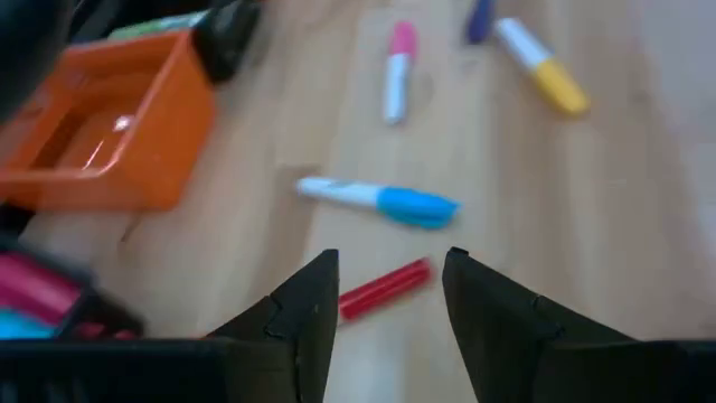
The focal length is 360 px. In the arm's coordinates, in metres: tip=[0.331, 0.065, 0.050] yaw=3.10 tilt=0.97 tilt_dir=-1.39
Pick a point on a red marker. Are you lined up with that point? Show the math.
Red marker: at (374, 294)
Going straight down, the gripper lands at: (426, 321)
Gap right in the picture ≈ -0.022 m
Gap up in the picture ≈ 0.012 m
Picture right, in the arm's axes = (cos(yaw), sin(yaw)) = (cos(3.10), sin(3.10)) = (-0.999, 0.042)
Picture up, in the arm's axes = (-sin(yaw), cos(yaw)) = (-0.042, -0.999)
Move = gap right × picture right + gap up × picture up = -0.022 × (-0.999, 0.042) + 0.012 × (-0.042, -0.999) = (0.021, -0.013) m
Goal = tip + move = (0.331, 0.065) + (0.021, -0.013) = (0.352, 0.052) m
Distance to move = √(0.021² + (-0.013)²) = 0.025 m
Lined up (within 0.02 m)? 0.025 ≥ 0.02, so no
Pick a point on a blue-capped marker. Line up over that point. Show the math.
Blue-capped marker: at (414, 207)
Going straight down, the gripper lands at: (426, 321)
Gap right in the picture ≈ 0.002 m
Gap up in the picture ≈ 0.050 m
Picture right, in the arm's axes = (cos(yaw), sin(yaw)) = (cos(3.10), sin(3.10)) = (-0.999, 0.042)
Picture up, in the arm's axes = (-sin(yaw), cos(yaw)) = (-0.042, -0.999)
Move = gap right × picture right + gap up × picture up = 0.002 × (-0.999, 0.042) + 0.050 × (-0.042, -0.999) = (-0.004, -0.050) m
Goal = tip + move = (0.331, 0.065) + (-0.004, -0.050) = (0.327, 0.015) m
Distance to move = √((-0.004)² + (-0.050)²) = 0.050 m
Lined up before moving (within 0.02 m)? 0.050 ≥ 0.02, so no
